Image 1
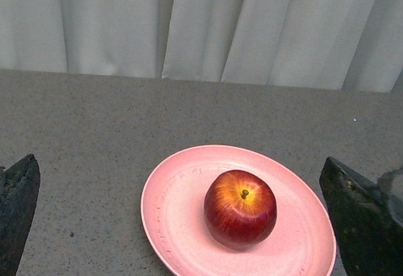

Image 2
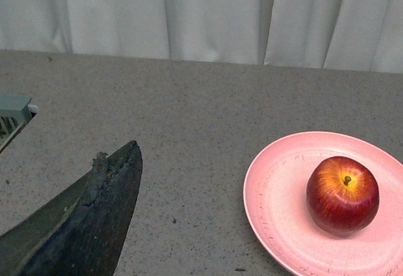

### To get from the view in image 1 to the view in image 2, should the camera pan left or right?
left

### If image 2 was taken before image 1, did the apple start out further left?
no

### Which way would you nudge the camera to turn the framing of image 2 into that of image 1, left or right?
right

